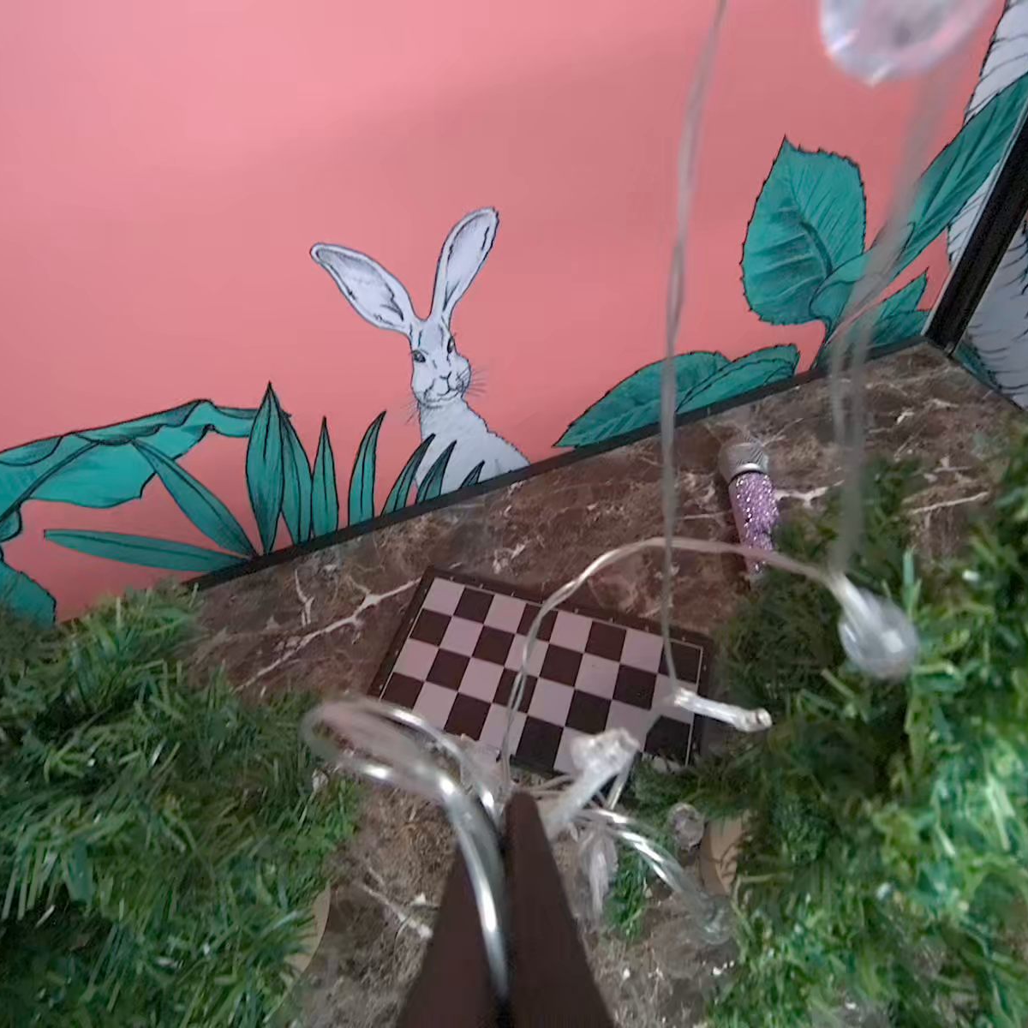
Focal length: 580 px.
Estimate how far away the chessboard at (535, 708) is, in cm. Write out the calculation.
Real span ≈ 13.7 cm
Opposite edges: (521, 765), (563, 604)
Span in pixels = √((563 − 521)² + (765 − 604)²) = 166 px
Distance from the camera = focal length × real span ÷ span in pixels = 580 × 13.7 ÷ 166 = 47.9 cm
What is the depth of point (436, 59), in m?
0.432
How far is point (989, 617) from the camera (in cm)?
15.5
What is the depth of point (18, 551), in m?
0.578
